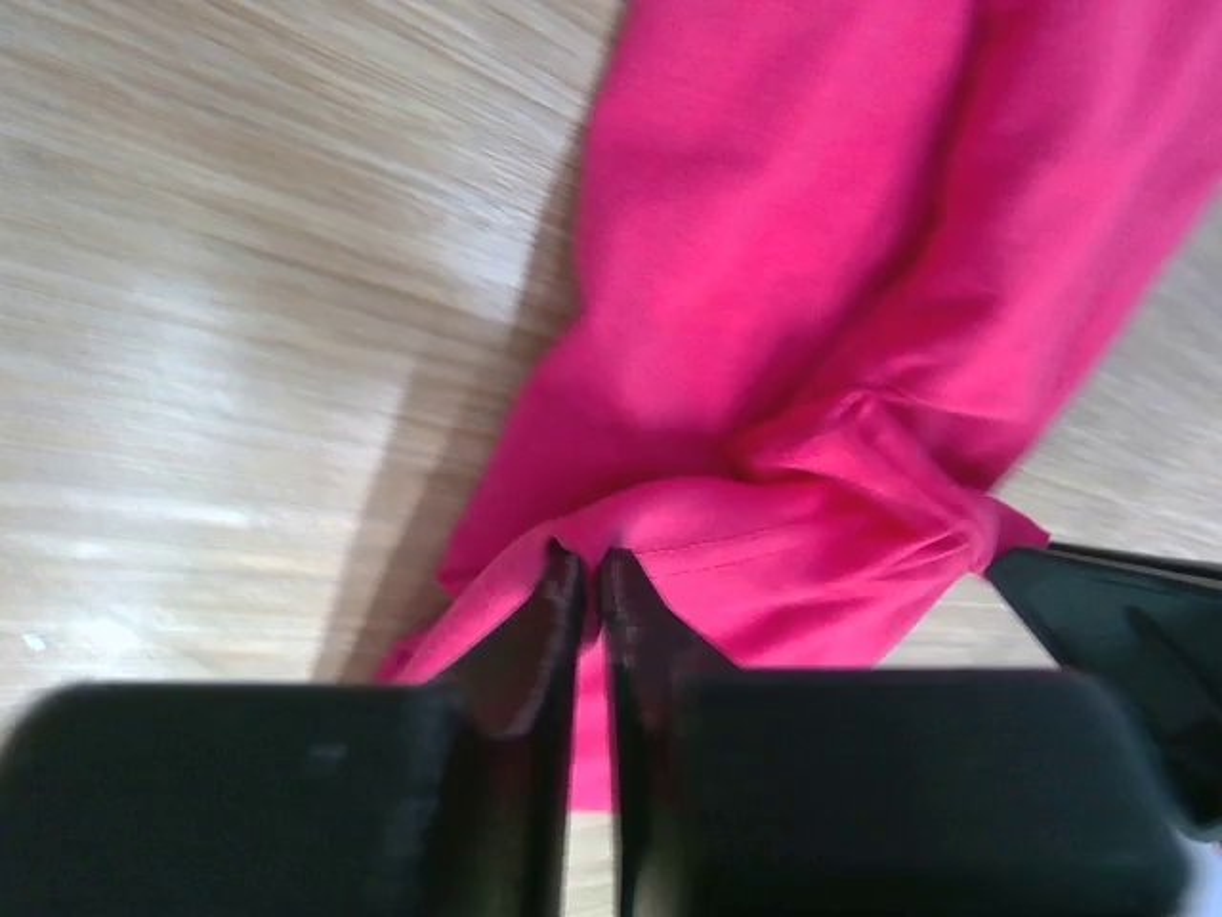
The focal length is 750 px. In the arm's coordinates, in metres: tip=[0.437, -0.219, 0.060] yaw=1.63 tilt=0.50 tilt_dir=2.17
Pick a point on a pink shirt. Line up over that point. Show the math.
Pink shirt: pixel (820, 287)
Going straight down, the gripper lands at: (576, 526)
Gap right in the image ≈ 0.072 m
Gap up in the image ≈ 0.032 m
Image right, in the arm's axes = (cos(yaw), sin(yaw)) = (cos(1.63), sin(1.63)) = (-0.059, 0.998)
Image up, in the arm's axes = (-sin(yaw), cos(yaw)) = (-0.998, -0.059)
Move = gap right × image right + gap up × image up = 0.072 × (-0.059, 0.998) + 0.032 × (-0.998, -0.059) = (-0.036, 0.070) m
New position = tip + move = (0.437, -0.219) + (-0.036, 0.070) = (0.401, -0.149) m
Distance to move = √((-0.036)² + 0.070²) = 0.079 m
Already lined up (within 0.02 m)? 0.079 ≥ 0.02, so no
